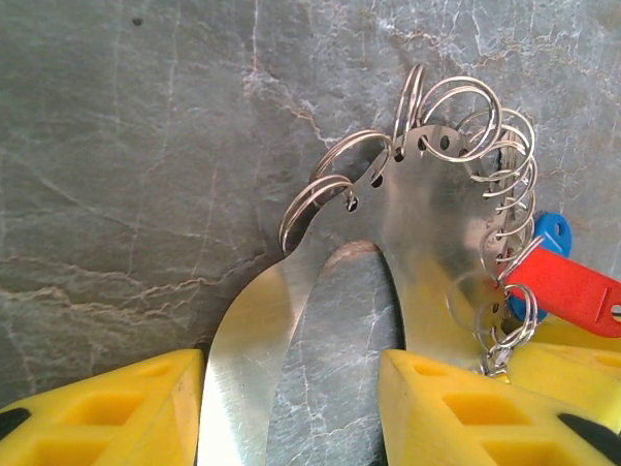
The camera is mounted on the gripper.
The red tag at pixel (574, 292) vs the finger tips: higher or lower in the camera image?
Higher.
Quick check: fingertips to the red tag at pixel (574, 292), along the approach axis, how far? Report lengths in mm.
About 50 mm.
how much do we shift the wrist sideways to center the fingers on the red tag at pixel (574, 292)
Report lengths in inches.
Right by 4.0 in.
